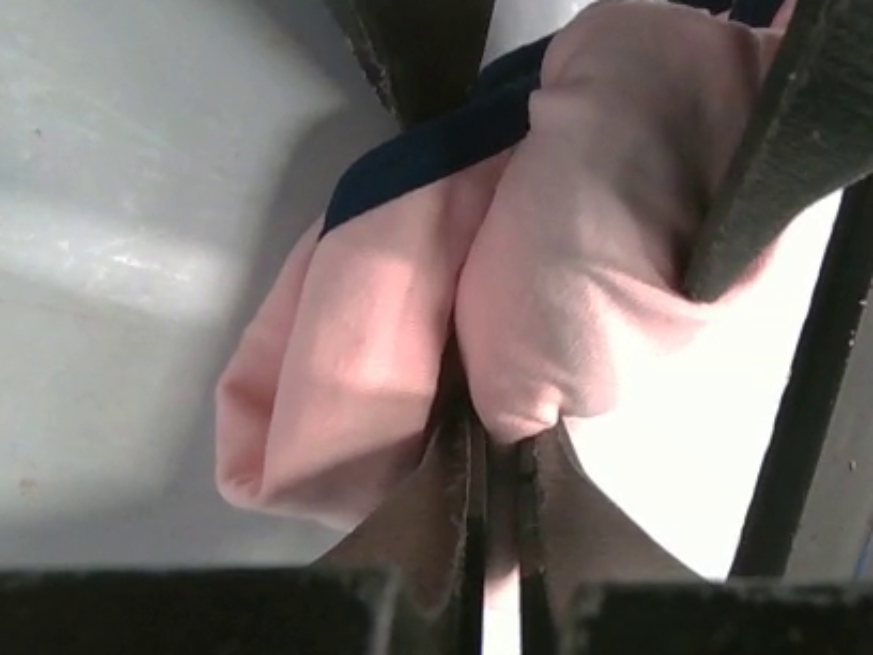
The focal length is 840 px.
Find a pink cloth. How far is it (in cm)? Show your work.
Location: (544, 253)
Edge pixels: (452, 176), (628, 397)
Size in the image = √((628 − 452)² + (397 − 176)²) = 283 px
Actual size ≈ 4.1 cm
Depth = focal length × actual size ÷ size in the image = 840 × 4.1 ÷ 283 = 12.2 cm
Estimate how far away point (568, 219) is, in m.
0.113
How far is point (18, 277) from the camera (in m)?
0.102
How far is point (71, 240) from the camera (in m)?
0.106
